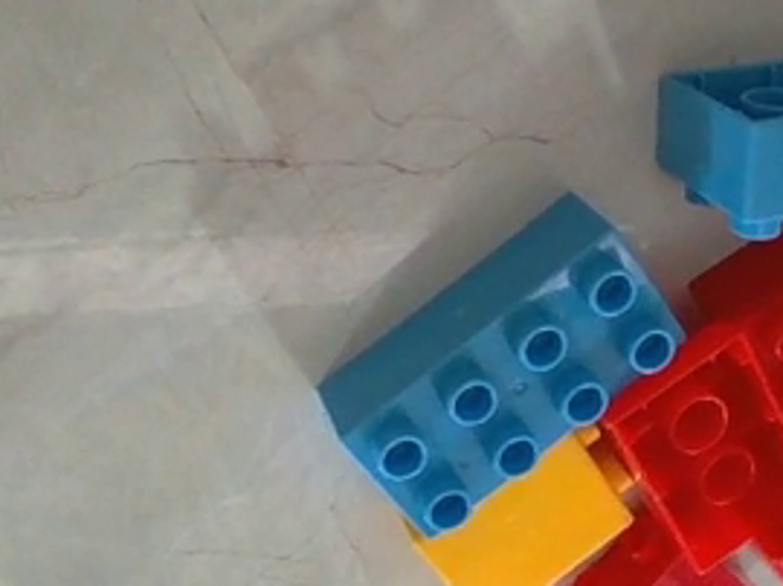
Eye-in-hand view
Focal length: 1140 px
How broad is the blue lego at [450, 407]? 36 millimeters
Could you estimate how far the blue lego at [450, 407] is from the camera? 203 millimeters
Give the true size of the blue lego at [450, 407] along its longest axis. 62 millimeters
